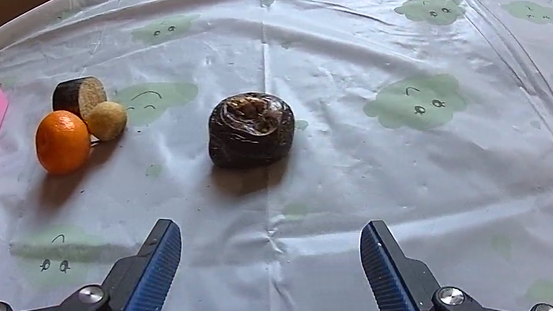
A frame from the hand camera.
Keeping the dark brown wrinkled fruit located at (x=251, y=127) visible while masking the small tan round fruit located at (x=106, y=122), from which side of the image should a card slide in: left or right?
A) left B) right

A) left

Cutting a strip off one side of this photo to lose the small tan round fruit located at (x=106, y=122) but keep the dark brown wrinkled fruit located at (x=251, y=127), which side should I cut, right or left?
A) right B) left

B) left

